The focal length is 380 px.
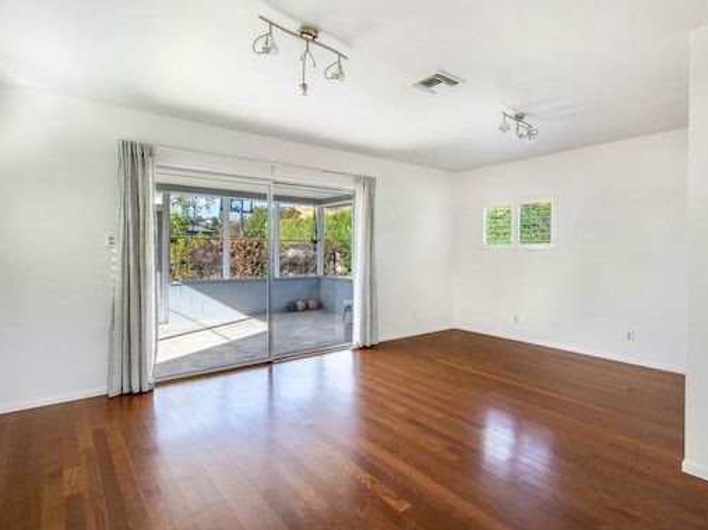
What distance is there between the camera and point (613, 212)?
450cm

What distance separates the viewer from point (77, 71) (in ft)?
9.50

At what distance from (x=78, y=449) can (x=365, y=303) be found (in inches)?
131

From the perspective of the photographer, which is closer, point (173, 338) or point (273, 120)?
point (273, 120)

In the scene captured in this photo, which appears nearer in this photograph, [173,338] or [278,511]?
[278,511]

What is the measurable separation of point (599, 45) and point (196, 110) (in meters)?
3.33

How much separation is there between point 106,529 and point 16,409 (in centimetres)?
209

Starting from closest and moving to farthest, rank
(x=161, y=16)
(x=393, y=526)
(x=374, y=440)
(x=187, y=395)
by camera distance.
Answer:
(x=393, y=526)
(x=161, y=16)
(x=374, y=440)
(x=187, y=395)

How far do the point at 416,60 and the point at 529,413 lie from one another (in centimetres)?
287

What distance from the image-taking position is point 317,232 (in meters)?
5.43

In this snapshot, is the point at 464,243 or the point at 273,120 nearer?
the point at 273,120

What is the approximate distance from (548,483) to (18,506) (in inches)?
112

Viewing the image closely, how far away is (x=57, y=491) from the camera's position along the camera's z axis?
2203 millimetres

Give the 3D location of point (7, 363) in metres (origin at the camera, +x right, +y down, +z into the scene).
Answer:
(-2.80, 0.80, 3.25)

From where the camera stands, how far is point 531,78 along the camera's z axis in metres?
2.83

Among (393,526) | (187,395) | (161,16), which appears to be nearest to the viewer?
(393,526)

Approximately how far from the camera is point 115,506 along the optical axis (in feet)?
6.74

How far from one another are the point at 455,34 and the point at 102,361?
3948 mm

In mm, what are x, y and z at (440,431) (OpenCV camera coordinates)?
(644, 1228, 2799)

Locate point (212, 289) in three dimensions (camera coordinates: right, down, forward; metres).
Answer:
(-1.68, 0.29, 4.68)

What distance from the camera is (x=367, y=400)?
342 centimetres

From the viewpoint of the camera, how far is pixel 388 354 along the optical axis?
4.92 metres

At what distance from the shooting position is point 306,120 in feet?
12.7
